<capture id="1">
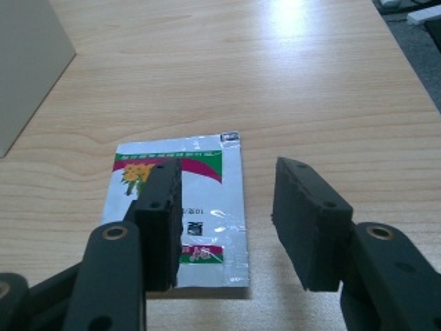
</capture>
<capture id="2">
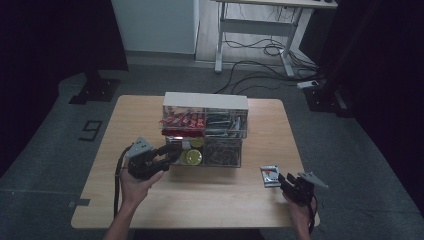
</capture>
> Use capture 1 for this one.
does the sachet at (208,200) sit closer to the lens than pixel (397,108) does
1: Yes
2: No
1
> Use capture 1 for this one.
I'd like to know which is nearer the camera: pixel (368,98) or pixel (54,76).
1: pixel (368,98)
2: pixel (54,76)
1
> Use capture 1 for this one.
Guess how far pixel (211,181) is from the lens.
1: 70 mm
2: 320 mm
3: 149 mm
3
